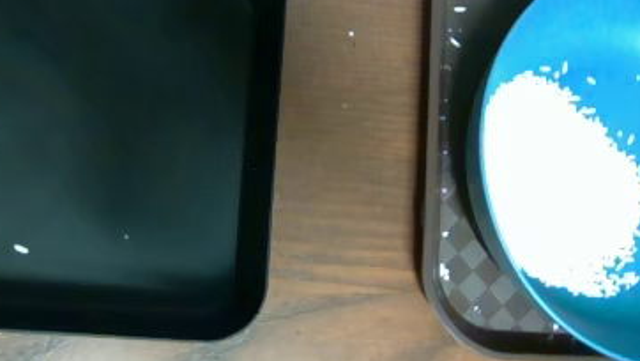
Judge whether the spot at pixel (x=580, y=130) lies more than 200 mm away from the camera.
Yes.
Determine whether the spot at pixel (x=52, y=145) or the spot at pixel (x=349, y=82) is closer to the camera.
spot at pixel (x=52, y=145)
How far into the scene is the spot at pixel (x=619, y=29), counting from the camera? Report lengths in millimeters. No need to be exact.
332
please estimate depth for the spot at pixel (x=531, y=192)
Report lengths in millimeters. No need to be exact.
318
